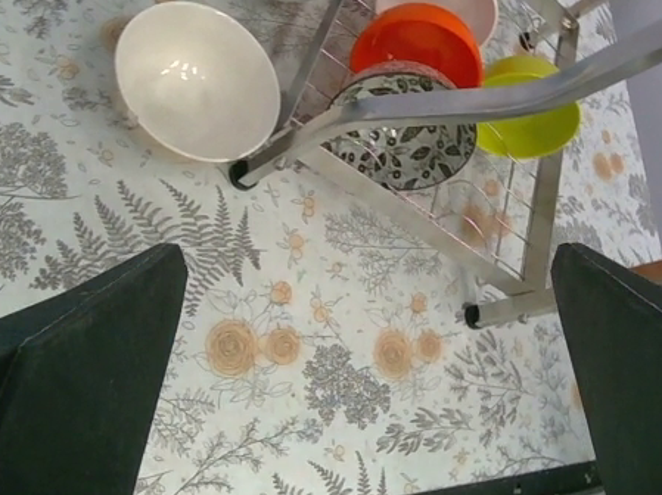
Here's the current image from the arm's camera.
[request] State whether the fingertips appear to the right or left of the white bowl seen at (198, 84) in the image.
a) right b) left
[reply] a
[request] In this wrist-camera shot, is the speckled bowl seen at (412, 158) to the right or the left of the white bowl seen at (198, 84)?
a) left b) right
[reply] b
